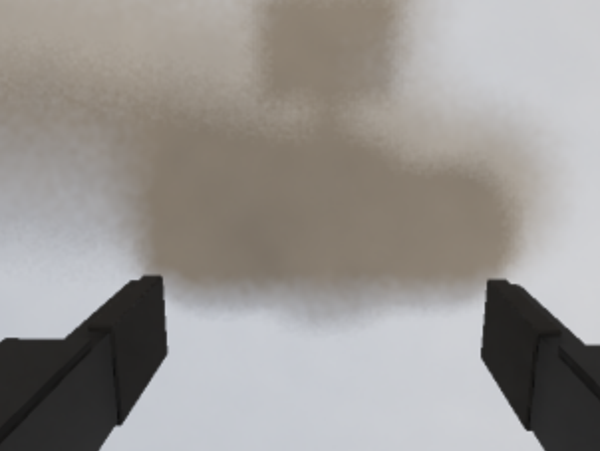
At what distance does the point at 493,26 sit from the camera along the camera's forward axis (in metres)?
0.152

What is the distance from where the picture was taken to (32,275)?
7.12 inches

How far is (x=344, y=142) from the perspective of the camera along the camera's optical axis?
0.538 ft

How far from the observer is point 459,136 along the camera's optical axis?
162 millimetres

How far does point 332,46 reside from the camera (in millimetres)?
155

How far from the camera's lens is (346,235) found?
17.3 cm

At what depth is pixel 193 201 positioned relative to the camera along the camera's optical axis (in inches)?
6.76

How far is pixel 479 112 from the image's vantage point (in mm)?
160

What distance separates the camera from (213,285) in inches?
7.08

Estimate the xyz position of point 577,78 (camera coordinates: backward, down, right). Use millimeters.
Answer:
(-155, -57, 108)
